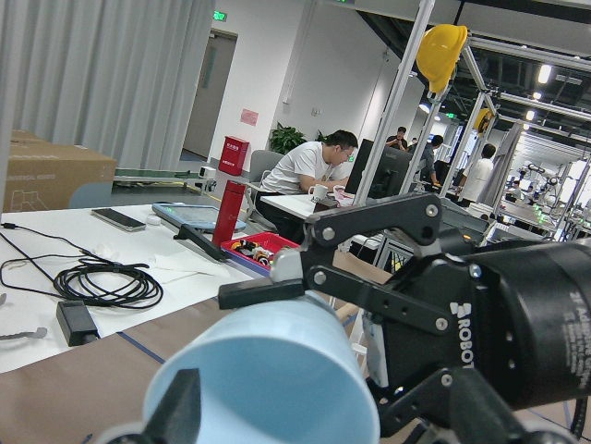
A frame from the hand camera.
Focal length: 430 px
The left/right gap between the gripper fingers and the light-blue cup at (282,379) measures 1.8 cm to the left.
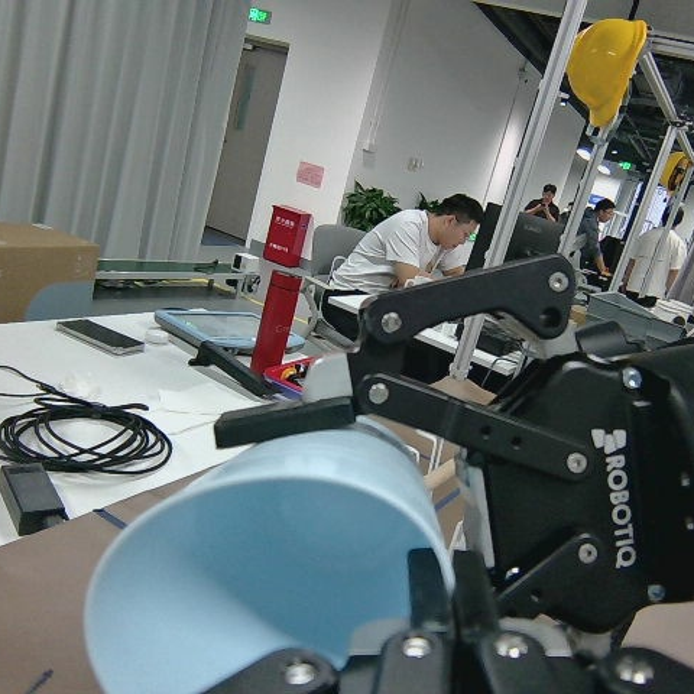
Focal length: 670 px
The left/right gap between the gripper fingers and the light-blue cup at (279,553) measures 4.8 cm to the left.
